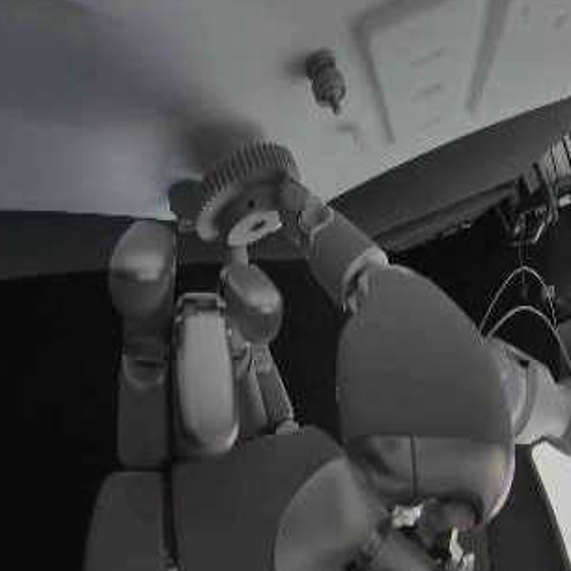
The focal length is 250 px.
[request] Which is at a greater distance from the camera, the spot at (204, 137) or the small peg near (321, 75)?
[1] the small peg near (321, 75)
[2] the spot at (204, 137)
[reply] 2
[request] What's the camera's distance to the spot at (362, 120)?
[1] 14 cm
[2] 9 cm
[reply] 1
[request] Is the spot at (372, 23) nearer to the point the photo was taken from than the spot at (152, 168)?
[1] No
[2] Yes
[reply] 2
[request] Which is closest to the camera between the spot at (237, 86) and the spot at (152, 202)?
[1] the spot at (237, 86)
[2] the spot at (152, 202)
[reply] 1
[request] Give the depth of the spot at (269, 122) relative to the camera.
[1] 77 cm
[2] 42 cm
[3] 12 cm
[4] 23 cm
[reply] 3
[request] distance the spot at (362, 120) and the small peg near (321, 75)
[1] 4 cm
[2] 6 cm
[reply] 2
